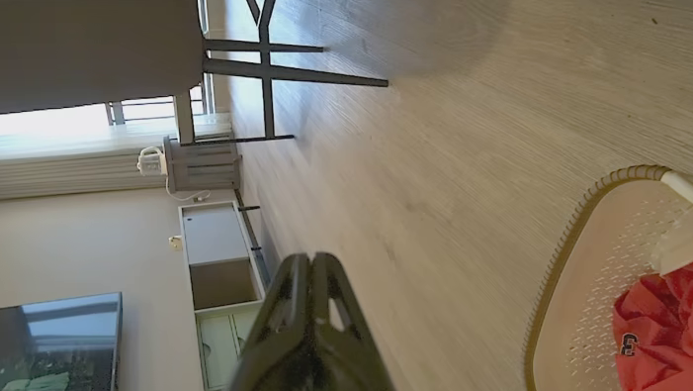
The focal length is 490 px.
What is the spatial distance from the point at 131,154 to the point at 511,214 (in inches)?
130.82

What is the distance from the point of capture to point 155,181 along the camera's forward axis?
3647 millimetres

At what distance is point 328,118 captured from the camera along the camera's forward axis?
1563 mm

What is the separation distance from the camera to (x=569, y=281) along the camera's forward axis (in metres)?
0.461

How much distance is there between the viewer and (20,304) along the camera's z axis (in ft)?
8.724

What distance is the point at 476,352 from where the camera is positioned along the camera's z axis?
2.950 feet

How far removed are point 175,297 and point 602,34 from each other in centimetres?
267.5

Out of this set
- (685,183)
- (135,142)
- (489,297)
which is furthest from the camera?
(135,142)

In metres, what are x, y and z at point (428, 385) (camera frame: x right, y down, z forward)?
(0.181, 0.422, 1.109)

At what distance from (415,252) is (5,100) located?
2.795 ft

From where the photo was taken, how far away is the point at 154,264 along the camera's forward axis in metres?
2.995

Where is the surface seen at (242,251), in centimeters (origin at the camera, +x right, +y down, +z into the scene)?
(-55.8, 30.1, 258.4)

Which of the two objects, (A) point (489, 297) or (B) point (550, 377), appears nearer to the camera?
(B) point (550, 377)

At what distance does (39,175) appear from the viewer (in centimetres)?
343.7

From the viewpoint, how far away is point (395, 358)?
1.278 m

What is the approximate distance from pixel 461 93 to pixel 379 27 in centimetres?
37.9

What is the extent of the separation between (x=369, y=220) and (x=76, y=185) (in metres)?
3.052

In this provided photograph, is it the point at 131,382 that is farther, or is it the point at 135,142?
the point at 135,142

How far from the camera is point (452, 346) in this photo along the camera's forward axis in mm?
977

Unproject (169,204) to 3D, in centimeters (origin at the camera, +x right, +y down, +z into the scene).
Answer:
(-133.8, 6.5, 358.4)

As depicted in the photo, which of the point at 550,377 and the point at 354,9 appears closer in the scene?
the point at 550,377

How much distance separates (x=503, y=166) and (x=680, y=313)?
34.3cm

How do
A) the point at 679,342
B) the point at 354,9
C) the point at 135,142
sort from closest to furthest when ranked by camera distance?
the point at 679,342 < the point at 354,9 < the point at 135,142
